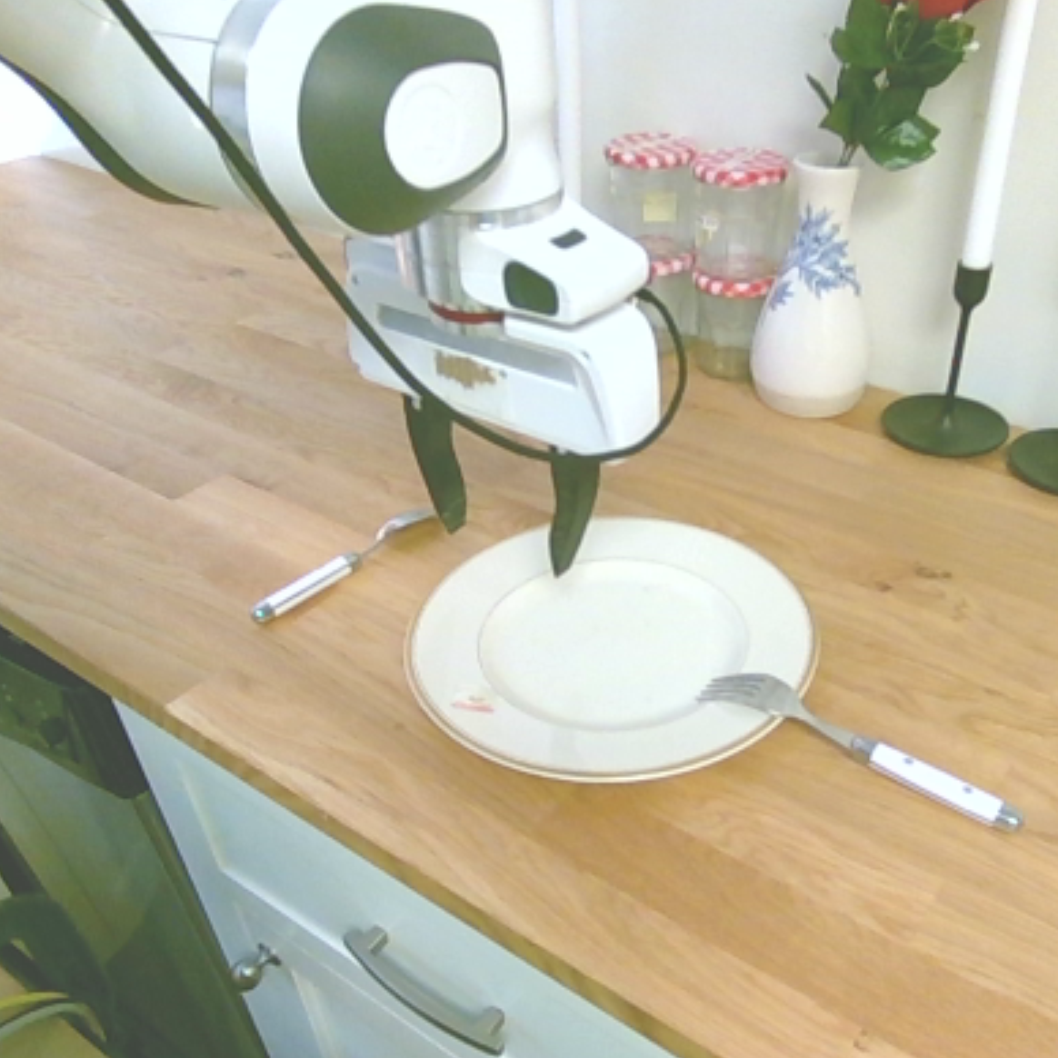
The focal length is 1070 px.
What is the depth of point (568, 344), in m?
0.520
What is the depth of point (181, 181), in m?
0.452
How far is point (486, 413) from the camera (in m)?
0.592
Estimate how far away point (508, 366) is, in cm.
56.4
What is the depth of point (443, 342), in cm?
58.5
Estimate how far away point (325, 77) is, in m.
0.391
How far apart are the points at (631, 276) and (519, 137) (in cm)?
8.1
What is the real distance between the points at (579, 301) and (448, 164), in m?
0.089
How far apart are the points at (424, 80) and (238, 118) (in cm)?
7.2
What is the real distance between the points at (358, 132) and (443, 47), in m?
0.049
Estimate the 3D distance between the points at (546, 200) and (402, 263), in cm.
8.0
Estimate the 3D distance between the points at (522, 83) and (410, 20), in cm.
8.1
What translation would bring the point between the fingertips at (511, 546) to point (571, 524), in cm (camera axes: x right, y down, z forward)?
4.2, -0.9, -5.1
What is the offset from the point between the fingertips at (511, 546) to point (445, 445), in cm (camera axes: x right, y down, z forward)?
-3.6, -5.9, -2.4
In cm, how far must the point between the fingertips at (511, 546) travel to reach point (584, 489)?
8.3
